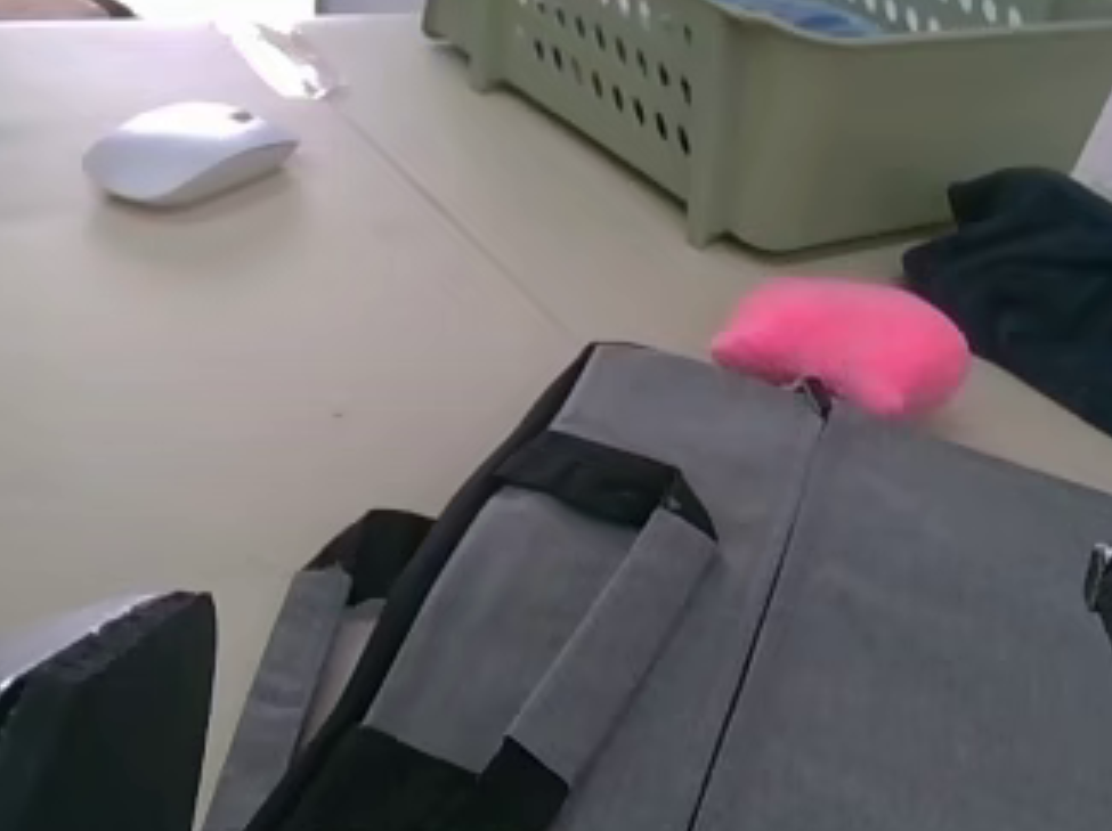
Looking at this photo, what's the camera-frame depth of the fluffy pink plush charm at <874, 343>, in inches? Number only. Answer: 20.3
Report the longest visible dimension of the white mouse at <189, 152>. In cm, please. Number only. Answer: 8.6
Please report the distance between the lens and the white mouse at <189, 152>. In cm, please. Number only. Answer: 61.3
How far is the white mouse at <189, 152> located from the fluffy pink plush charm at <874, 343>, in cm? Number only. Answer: 31.6
